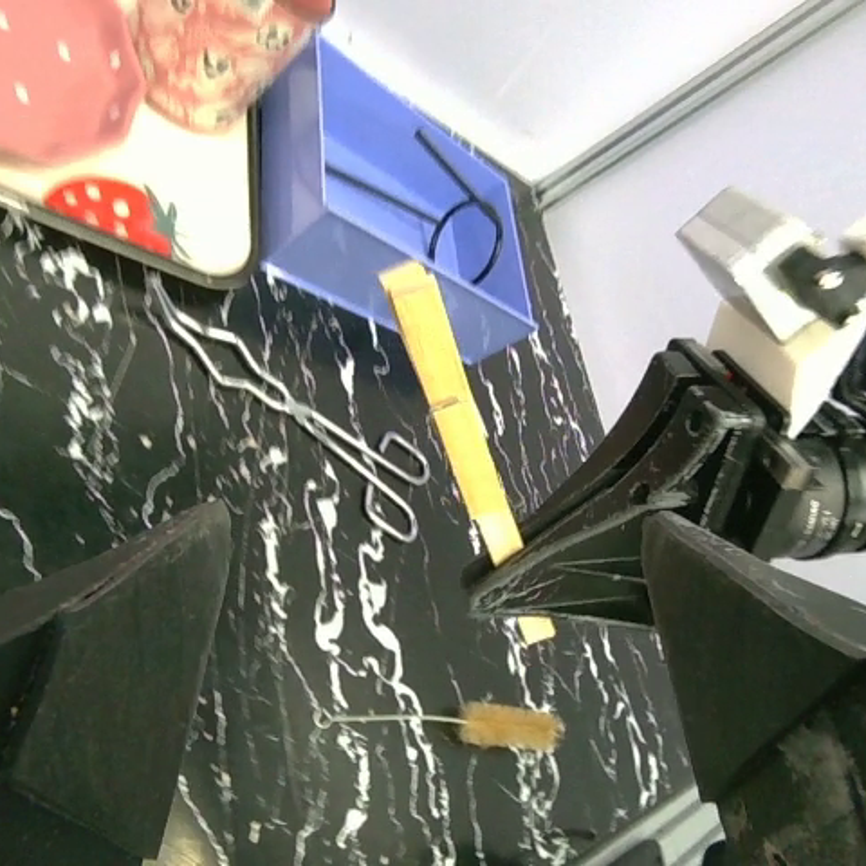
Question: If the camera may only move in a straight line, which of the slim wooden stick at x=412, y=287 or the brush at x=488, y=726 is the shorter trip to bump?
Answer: the slim wooden stick

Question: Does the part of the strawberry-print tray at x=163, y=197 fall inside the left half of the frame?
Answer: yes

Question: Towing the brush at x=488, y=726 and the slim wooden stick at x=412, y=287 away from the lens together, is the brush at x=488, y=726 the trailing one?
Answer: no

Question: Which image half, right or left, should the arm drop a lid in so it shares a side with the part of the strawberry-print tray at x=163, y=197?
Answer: left

